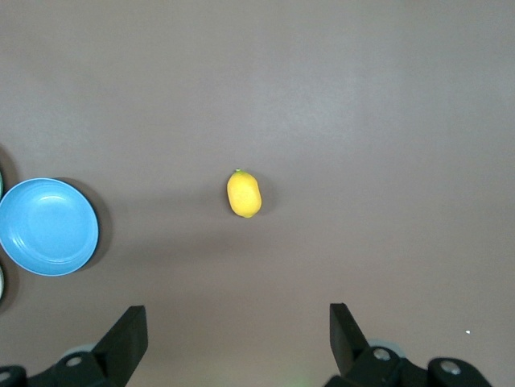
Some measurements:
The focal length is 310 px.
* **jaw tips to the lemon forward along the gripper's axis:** 39 cm.
